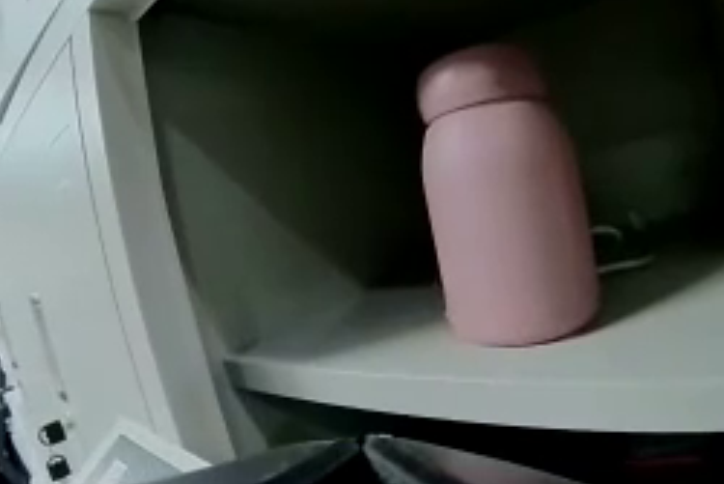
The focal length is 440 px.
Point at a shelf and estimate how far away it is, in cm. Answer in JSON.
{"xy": [592, 360], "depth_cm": 15.3}
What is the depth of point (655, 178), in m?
0.39
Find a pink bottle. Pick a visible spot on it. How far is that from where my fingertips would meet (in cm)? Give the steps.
Where the fingertips would meet: at (335, 431), depth ≈ 10.7 cm
Pink bottle: at (508, 195), depth ≈ 17.8 cm
Forward = object depth - fingertip depth = 17.8 - 10.7 = 7.1 cm
Right of the fingertips ≈ 6.8 cm
Down from the fingertips ≈ -6.5 cm
Distance = √(forward² + right² + down²) = √(7.1² + 6.8² + (-6.5)²) = 11.8 cm
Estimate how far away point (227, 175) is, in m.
0.29
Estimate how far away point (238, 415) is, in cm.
26.1
